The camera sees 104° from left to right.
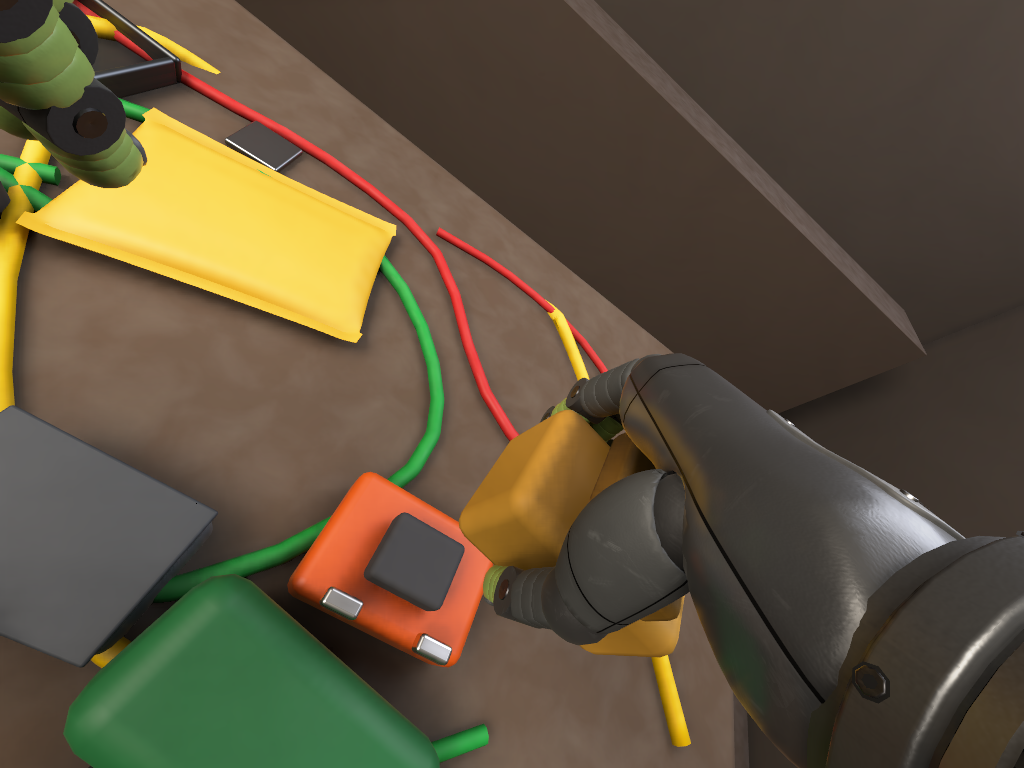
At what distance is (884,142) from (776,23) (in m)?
0.513

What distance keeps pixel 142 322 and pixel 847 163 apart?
188.6 cm

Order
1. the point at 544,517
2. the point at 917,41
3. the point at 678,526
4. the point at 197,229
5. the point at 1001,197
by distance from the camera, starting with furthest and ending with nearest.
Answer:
the point at 1001,197 > the point at 917,41 > the point at 197,229 > the point at 544,517 > the point at 678,526

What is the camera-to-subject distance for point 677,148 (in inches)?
47.38

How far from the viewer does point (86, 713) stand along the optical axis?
18.4cm

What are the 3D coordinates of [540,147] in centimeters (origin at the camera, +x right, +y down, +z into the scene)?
(9.4, -78.2, 132.6)

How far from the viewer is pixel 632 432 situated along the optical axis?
12.1cm

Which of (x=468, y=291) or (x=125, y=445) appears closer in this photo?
(x=125, y=445)

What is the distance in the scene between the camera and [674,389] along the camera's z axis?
0.111 m

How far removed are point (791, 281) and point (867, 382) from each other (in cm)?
83.3

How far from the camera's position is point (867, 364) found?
148.1 cm

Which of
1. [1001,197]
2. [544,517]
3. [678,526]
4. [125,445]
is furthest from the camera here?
[1001,197]

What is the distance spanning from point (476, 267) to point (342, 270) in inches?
8.20

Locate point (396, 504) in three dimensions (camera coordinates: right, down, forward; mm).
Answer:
(-95, 99, 330)

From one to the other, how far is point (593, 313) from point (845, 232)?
1.426 meters

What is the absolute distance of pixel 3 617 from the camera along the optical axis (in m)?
0.206

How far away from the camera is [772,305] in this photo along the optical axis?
4.733ft

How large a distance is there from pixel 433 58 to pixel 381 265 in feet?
3.795

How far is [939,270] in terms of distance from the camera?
1.473 metres

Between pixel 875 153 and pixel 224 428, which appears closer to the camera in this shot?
pixel 224 428

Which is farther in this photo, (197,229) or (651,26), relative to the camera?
(651,26)

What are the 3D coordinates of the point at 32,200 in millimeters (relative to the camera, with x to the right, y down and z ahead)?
(-394, -151, 330)

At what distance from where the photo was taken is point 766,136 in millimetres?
1366
